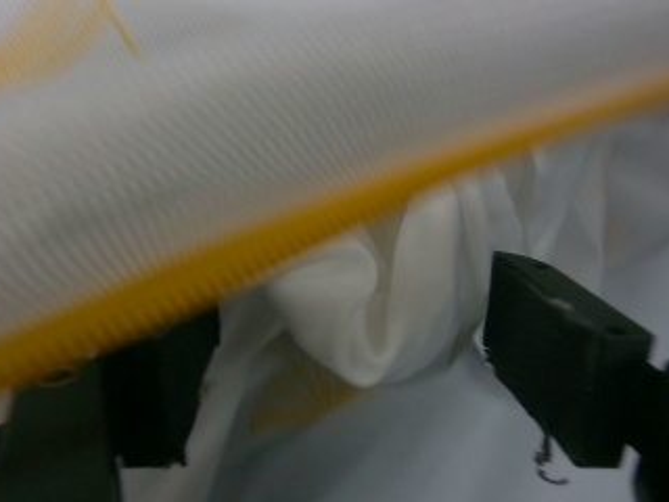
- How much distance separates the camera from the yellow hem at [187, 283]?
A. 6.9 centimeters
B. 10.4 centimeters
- A
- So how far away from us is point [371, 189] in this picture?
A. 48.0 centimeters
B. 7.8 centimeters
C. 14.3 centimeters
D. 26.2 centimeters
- B
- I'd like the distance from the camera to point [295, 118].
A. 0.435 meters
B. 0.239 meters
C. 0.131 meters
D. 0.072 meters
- D
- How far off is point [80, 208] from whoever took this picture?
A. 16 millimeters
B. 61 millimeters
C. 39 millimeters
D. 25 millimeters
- B
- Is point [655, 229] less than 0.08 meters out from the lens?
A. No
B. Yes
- A
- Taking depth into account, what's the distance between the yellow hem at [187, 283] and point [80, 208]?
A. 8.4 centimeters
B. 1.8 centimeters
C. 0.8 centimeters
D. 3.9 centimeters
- B
